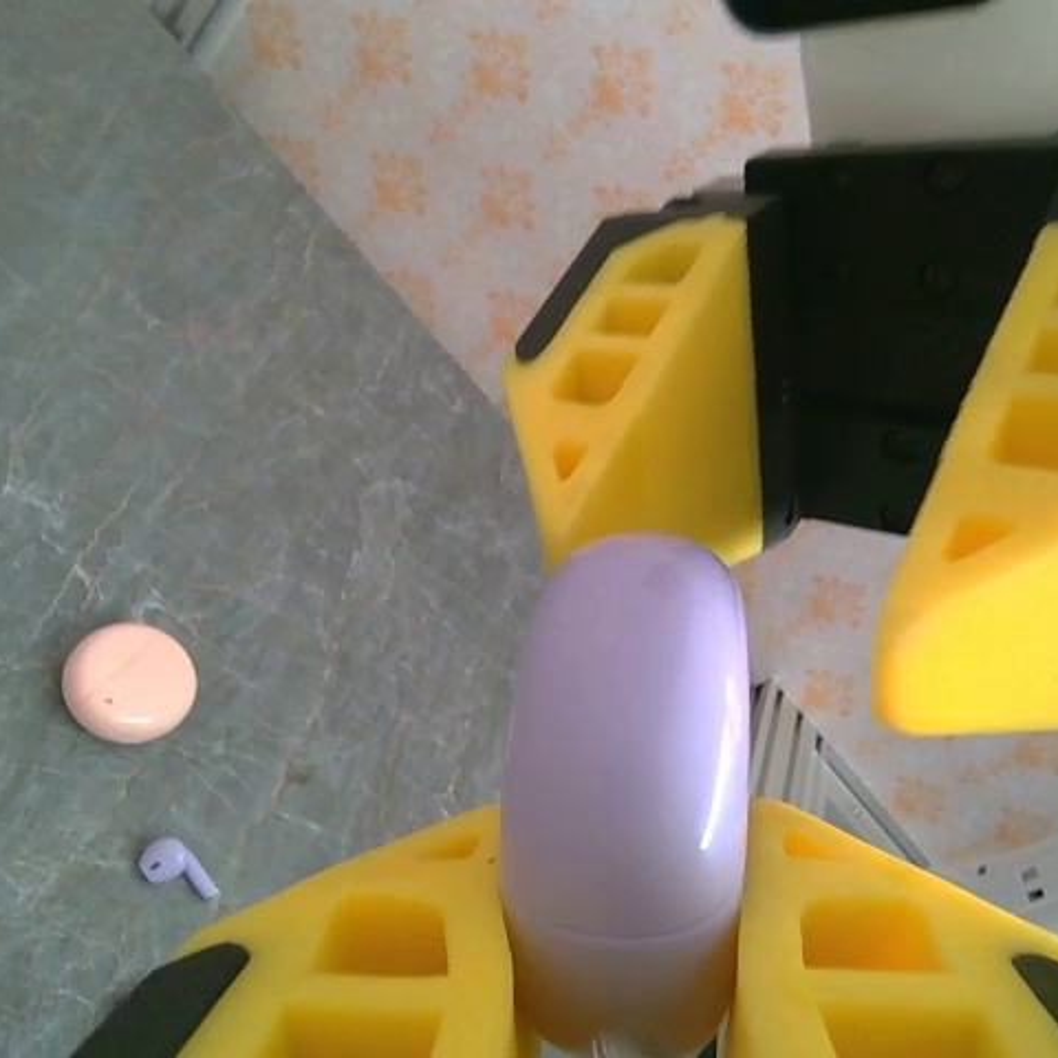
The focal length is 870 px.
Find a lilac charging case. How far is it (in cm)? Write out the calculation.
Pixel: (631, 728)
Endpoints: (503, 786), (747, 800)
Apparent span = sqrt((747 - 503)^2 + (800 - 786)^2) = 244 px
Real span ≈ 1.9 cm
Depth = focal length * real span / apparent span = 870 * 1.9 / 244 = 6.8 cm
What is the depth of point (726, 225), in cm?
13.0
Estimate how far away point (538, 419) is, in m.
0.114
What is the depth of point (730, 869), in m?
0.065
